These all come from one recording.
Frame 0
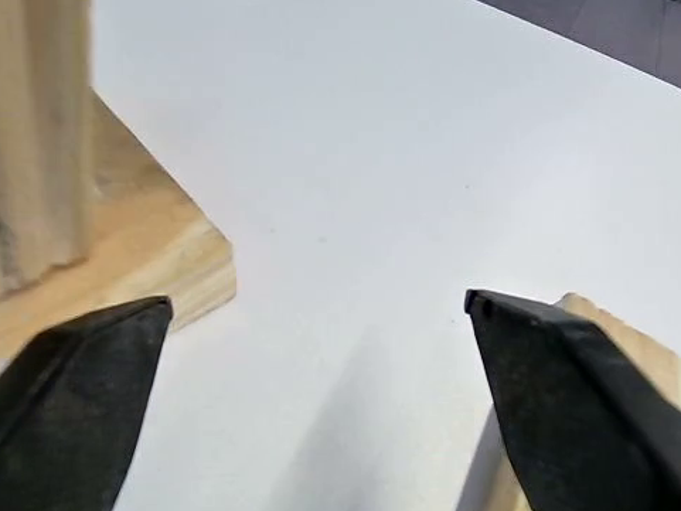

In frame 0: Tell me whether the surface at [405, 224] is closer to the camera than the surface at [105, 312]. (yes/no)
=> No.
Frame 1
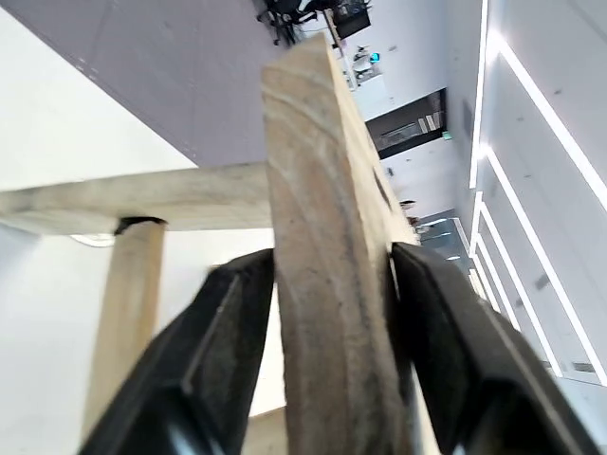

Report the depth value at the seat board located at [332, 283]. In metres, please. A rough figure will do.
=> 0.07
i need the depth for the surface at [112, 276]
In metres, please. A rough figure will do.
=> 0.14
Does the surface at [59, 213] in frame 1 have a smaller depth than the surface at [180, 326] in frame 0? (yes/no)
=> No.
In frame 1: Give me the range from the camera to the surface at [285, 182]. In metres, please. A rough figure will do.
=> 0.09
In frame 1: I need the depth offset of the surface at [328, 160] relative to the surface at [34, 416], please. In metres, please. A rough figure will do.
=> -0.10
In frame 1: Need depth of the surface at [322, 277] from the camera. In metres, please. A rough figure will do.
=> 0.07
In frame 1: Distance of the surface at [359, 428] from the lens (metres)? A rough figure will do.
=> 0.06
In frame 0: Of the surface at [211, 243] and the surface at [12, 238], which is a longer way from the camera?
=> surface at [211, 243]
